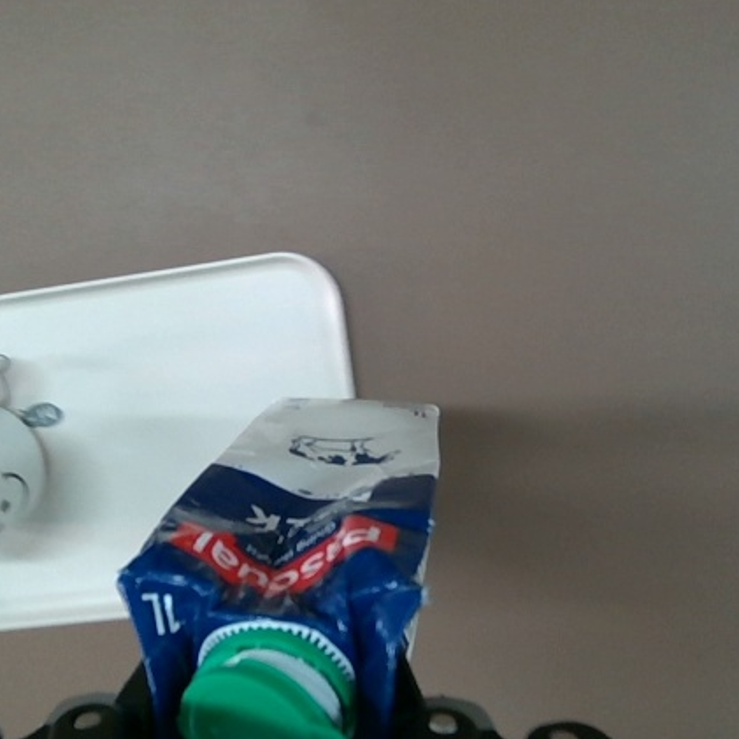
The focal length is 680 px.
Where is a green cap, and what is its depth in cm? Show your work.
Pixel: (264, 724)
Endpoints: (178, 720), (353, 720)
Span in pixels = 353 - 178 = 175 px
Physical span: about 3.3 cm
Depth = focal length * physical span / span in pixels = 680 * 3.3 / 175 = 12.8 cm
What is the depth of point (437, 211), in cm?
40.4
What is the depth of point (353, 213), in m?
0.408
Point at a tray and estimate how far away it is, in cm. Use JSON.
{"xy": [155, 365], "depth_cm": 43.3}
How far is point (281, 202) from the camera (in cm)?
40.9
